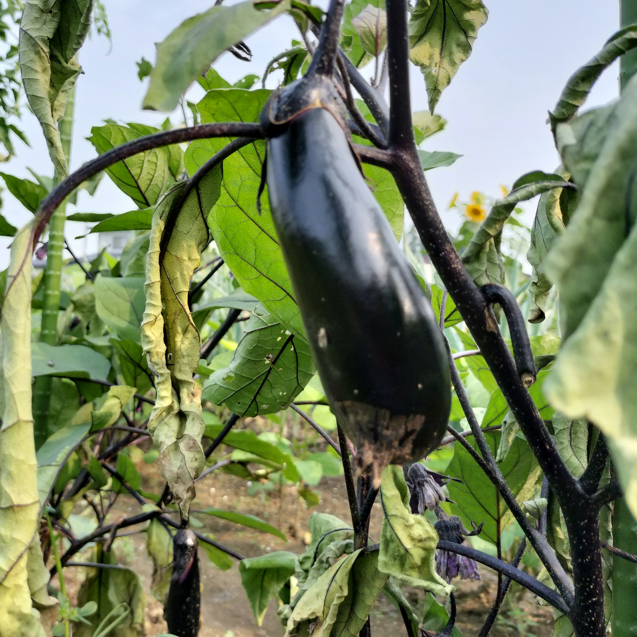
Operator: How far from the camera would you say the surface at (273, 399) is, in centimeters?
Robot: About 61.7 cm.
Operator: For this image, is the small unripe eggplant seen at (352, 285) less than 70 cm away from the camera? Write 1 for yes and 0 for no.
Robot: 1
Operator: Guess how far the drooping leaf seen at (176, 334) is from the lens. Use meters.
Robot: Estimated at 0.435 m.
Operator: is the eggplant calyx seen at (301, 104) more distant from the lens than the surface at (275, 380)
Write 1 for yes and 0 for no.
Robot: 0
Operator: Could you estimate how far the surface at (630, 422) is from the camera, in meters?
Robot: Estimated at 0.229 m.
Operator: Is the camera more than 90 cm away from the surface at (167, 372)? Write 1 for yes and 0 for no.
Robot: 0
